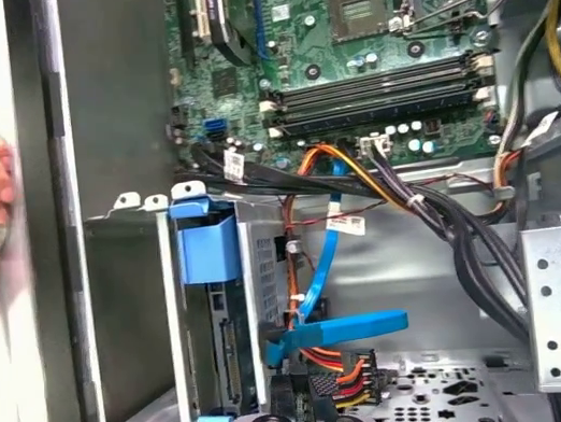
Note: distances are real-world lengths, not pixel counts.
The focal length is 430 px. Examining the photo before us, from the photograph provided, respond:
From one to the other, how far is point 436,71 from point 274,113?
0.120 meters

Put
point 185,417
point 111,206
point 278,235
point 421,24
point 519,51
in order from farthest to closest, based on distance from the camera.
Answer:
point 421,24 → point 519,51 → point 278,235 → point 111,206 → point 185,417

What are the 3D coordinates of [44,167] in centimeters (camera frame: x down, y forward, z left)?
(-2.1, 20.4, 11.4)

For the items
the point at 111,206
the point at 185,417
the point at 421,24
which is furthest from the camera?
the point at 421,24

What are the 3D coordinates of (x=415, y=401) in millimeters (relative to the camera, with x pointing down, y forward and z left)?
(116, 257, -83)

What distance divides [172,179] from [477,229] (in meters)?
0.222

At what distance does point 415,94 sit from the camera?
302 millimetres

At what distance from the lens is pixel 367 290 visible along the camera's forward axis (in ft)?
1.095

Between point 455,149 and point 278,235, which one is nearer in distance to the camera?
point 278,235

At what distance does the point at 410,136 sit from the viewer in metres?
0.308

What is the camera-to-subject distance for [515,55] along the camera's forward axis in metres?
0.301

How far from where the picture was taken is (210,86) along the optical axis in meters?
0.354

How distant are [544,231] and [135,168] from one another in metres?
0.232

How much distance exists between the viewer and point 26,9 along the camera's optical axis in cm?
20.8

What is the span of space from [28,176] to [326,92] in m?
0.207

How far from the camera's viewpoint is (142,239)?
11.69 inches

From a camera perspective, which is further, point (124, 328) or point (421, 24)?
point (421, 24)

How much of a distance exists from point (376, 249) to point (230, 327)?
0.166 metres

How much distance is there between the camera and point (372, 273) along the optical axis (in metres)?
0.333

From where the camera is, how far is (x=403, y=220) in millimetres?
328

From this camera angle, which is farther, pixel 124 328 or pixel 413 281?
pixel 413 281

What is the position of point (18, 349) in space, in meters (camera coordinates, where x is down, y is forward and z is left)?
(0.143, 0.427, 0.271)

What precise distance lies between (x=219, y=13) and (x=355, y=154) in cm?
12.9
